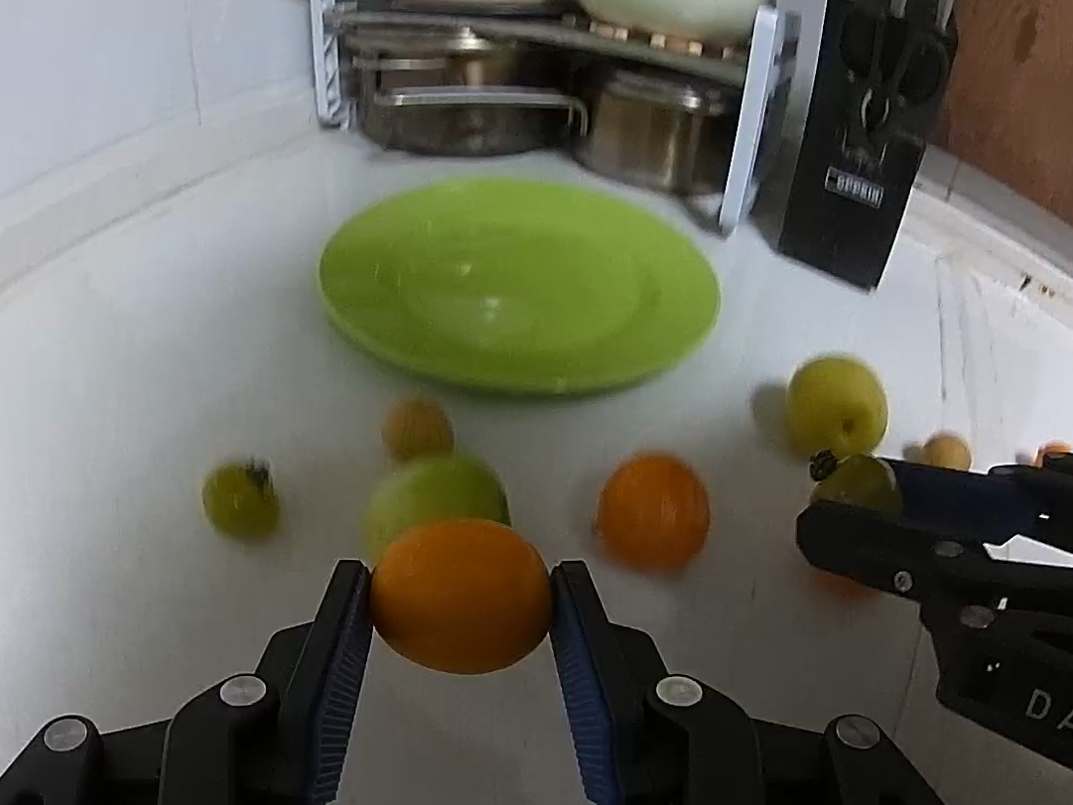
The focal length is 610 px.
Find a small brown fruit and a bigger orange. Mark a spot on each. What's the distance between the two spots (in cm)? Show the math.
Small brown fruit: at (418, 429), depth ≈ 23.4 cm
Bigger orange: at (654, 509), depth ≈ 19.0 cm
Offset in the image plane ≈ 8.3 cm
Depth offset = 23.4 − 19.0 = 4.4 cm
Total distance = √(offset in the image plane² + depth offset²) = √(8.3² + 4.4²) = 9.4 cm
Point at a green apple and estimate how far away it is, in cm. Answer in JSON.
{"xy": [437, 493], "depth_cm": 17.8}
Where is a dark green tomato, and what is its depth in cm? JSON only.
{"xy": [853, 480], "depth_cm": 14.3}
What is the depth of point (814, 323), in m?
0.327
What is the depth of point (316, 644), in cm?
8.8
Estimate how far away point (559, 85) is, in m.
0.459
